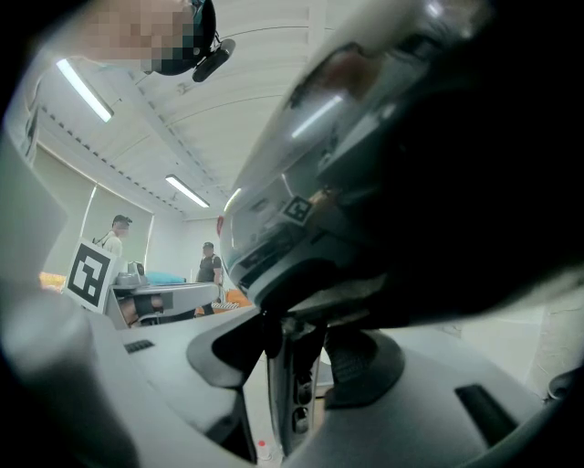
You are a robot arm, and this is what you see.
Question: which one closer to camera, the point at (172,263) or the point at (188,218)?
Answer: point at (172,263)

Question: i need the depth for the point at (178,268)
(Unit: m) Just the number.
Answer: 3.44

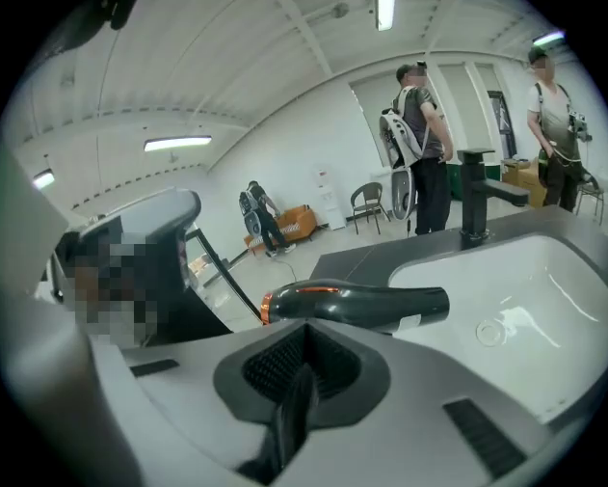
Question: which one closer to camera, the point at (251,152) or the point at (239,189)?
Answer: point at (251,152)

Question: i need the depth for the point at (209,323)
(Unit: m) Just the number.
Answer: 0.51

